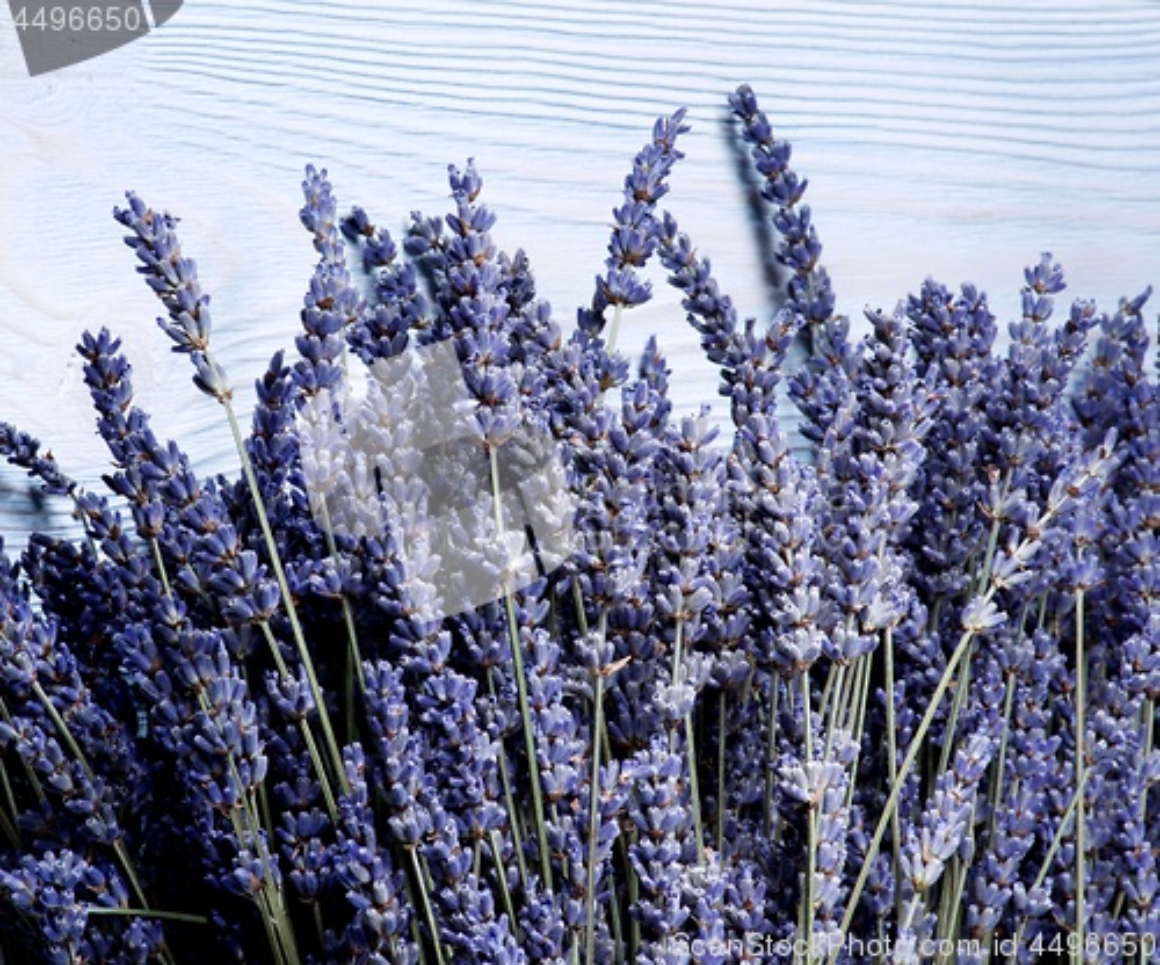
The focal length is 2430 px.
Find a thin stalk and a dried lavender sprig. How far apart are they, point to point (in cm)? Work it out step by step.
Thin stalk: at (520, 683), depth ≈ 51.1 cm
Dried lavender sprig: at (212, 383), depth ≈ 51.9 cm
Offset across the image ≈ 9.2 cm
Depth offset = 51.9 − 51.1 = 0.8 cm
Straight-line distance = √(offset across the image² + depth offset²) = √(9.2² + 0.8²) = 9.2 cm
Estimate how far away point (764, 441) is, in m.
0.536
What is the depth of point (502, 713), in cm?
52.5
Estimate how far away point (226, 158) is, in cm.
62.8
